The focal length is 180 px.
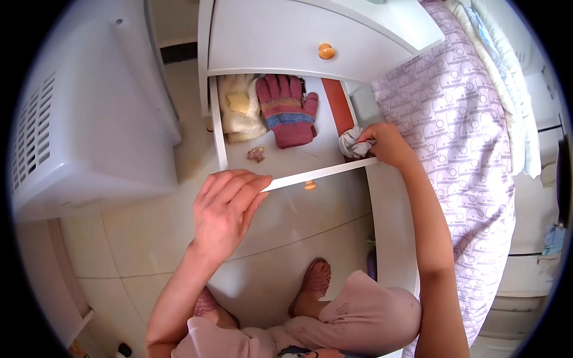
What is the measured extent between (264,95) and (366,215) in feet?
1.750

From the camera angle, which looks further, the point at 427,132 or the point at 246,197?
the point at 427,132

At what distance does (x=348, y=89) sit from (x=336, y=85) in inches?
1.26

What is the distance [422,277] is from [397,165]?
206 mm

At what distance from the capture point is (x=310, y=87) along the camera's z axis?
1.339ft

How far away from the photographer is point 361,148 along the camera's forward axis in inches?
12.69

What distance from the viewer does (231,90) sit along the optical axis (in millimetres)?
301

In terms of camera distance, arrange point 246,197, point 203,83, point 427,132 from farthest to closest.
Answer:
point 427,132 → point 203,83 → point 246,197

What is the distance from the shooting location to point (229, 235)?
0.185 meters

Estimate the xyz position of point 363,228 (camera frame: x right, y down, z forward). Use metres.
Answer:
(0.265, 0.173, 0.624)

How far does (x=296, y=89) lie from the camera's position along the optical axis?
0.364 meters

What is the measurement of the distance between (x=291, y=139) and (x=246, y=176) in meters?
0.150

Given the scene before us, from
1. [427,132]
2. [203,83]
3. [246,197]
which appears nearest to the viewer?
[246,197]

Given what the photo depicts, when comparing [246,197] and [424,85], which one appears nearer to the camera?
[246,197]

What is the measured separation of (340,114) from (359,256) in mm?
505

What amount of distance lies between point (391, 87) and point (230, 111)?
320 millimetres

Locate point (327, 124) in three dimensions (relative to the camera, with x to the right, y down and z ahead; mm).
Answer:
(85, -132, 410)

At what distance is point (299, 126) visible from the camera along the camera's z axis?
1.109 feet

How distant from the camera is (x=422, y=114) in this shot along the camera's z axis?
241 mm

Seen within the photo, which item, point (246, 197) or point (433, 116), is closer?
point (246, 197)

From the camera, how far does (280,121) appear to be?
33.7 cm

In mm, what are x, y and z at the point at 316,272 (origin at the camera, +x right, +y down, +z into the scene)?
(76, 278, 502)

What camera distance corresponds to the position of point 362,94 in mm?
407
